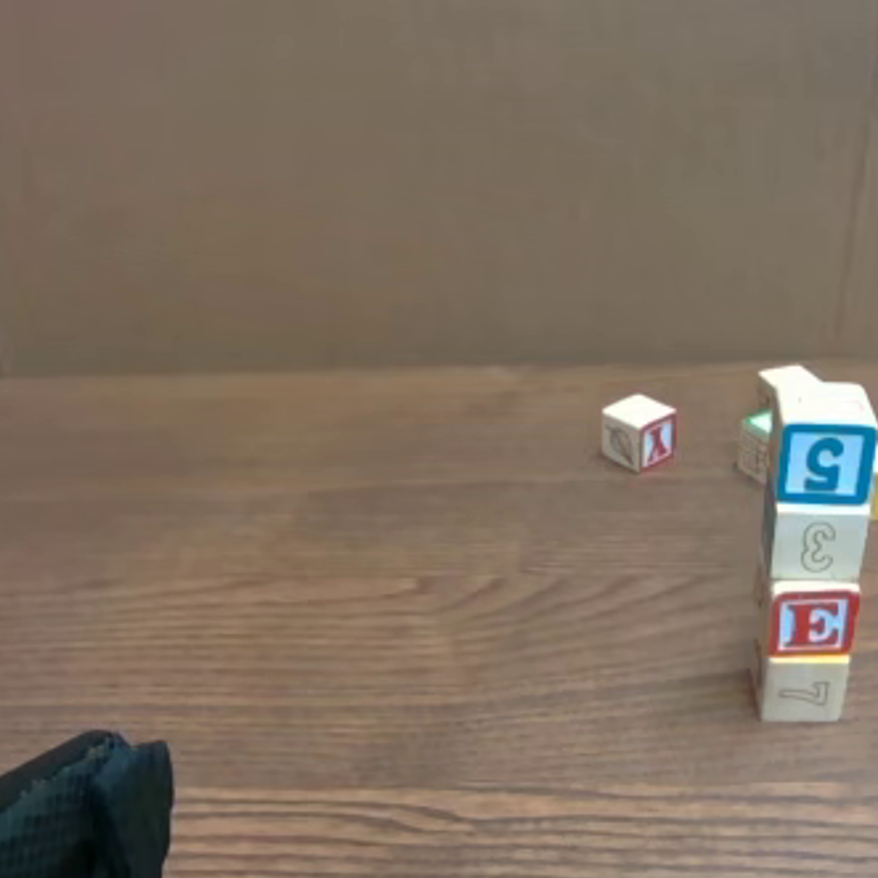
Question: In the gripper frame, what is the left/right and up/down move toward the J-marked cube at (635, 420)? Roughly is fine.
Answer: 1 in right / 4 in down.

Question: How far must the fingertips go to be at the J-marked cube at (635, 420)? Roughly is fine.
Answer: 15 in.

